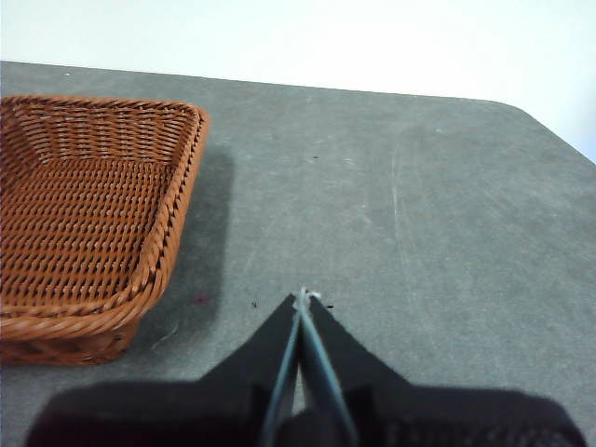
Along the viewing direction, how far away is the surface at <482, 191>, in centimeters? 45.7
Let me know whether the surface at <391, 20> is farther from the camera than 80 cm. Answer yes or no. No.
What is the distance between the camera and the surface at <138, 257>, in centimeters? 30.5
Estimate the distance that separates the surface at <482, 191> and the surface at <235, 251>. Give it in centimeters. 28.4
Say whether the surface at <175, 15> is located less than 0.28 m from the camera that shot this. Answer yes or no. No.
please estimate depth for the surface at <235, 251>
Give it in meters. 0.331
